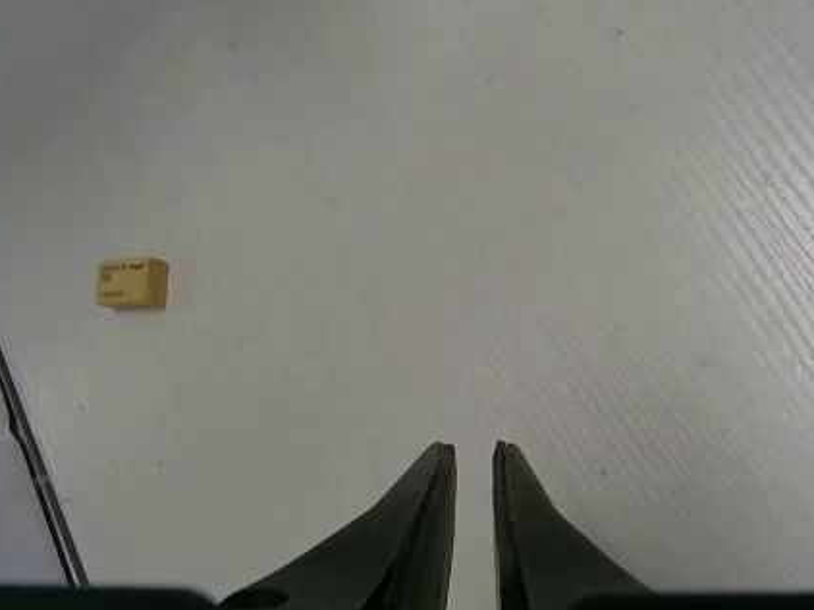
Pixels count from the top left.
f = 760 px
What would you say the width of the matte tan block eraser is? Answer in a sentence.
It's about 0.9 in across.
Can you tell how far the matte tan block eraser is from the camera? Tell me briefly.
About 13.9 in.
